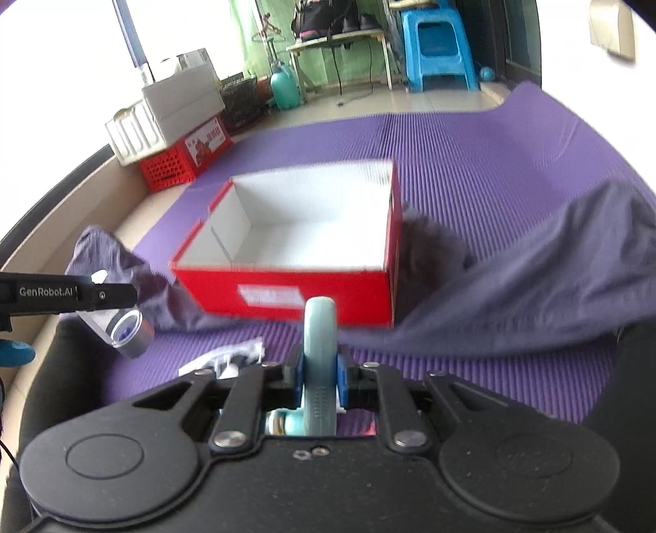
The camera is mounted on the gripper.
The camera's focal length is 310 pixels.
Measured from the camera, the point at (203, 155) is 101.2 centimeters away.
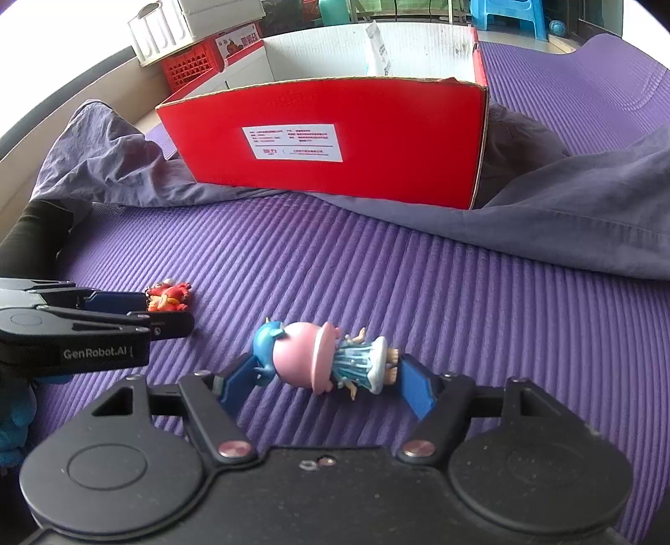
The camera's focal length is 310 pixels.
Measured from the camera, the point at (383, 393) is 16.3 centimeters away.
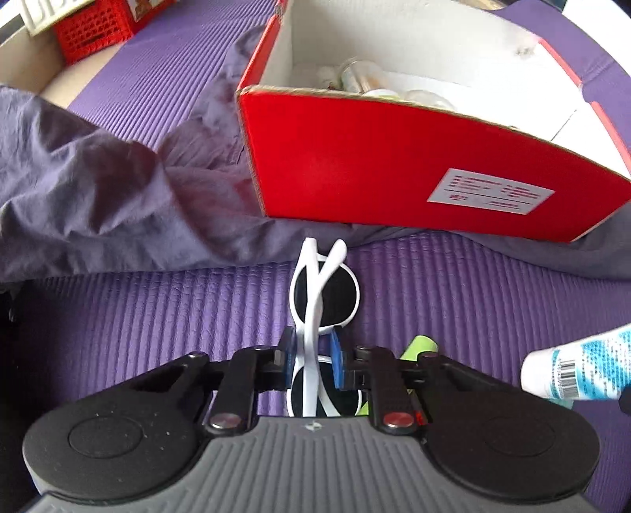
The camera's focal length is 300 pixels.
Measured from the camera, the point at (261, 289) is 19.1 centimeters away.
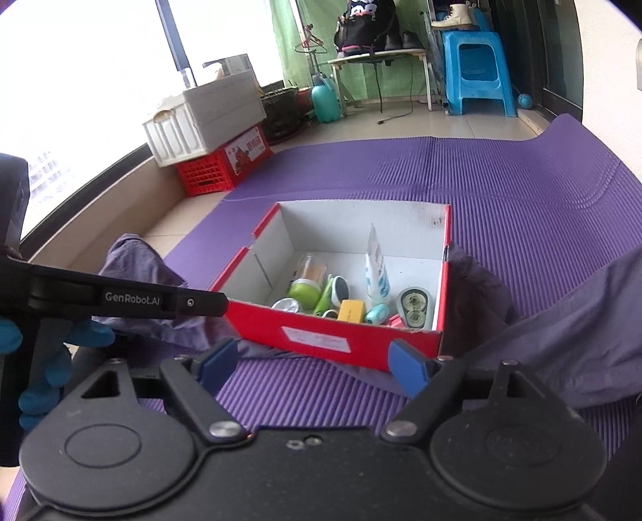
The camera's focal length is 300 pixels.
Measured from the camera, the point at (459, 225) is 54.2 centimeters away.
